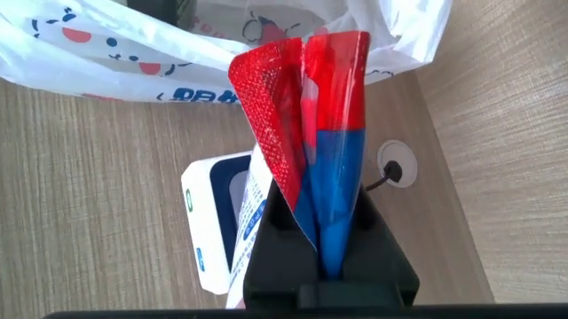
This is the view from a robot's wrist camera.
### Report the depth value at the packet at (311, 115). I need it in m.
0.065 m

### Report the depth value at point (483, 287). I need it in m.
0.338 m

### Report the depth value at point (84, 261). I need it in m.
0.205 m

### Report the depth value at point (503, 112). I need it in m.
0.301 m

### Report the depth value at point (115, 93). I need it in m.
0.223 m

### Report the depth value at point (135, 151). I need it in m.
0.236 m

